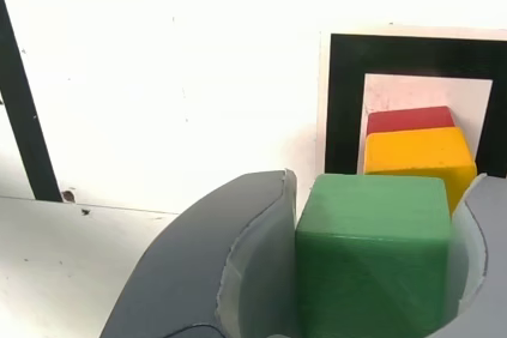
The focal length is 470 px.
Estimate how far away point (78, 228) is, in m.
0.31
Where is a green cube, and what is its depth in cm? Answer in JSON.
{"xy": [373, 261], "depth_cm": 11.8}
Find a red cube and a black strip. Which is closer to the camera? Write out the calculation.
Red cube: at (408, 120), depth ≈ 21.9 cm
Black strip: at (4, 62), depth ≈ 26.0 cm
Compare the depths: 21.9 < 26.0
Closer: red cube
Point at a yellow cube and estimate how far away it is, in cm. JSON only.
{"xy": [422, 155], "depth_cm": 17.7}
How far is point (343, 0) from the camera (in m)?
0.22
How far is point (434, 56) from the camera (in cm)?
22.3
